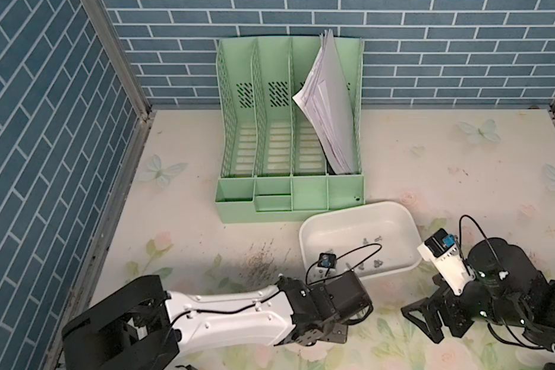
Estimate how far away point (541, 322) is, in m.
0.535
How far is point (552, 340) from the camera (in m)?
0.518
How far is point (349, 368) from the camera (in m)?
0.808
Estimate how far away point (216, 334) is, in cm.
48.7
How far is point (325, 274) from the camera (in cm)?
77.9
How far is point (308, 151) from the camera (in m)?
1.129
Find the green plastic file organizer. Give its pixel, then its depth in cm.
(272, 164), 110.4 cm
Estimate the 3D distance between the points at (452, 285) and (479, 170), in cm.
51.7
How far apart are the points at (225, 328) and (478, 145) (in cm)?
85.4
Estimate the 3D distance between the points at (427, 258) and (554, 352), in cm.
20.8
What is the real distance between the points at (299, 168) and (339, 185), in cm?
13.6
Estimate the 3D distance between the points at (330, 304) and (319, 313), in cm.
2.1
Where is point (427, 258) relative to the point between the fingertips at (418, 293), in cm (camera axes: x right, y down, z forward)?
0.2, -7.8, -6.9
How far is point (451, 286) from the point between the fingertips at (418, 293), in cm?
10.6
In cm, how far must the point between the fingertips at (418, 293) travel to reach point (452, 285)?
10.7
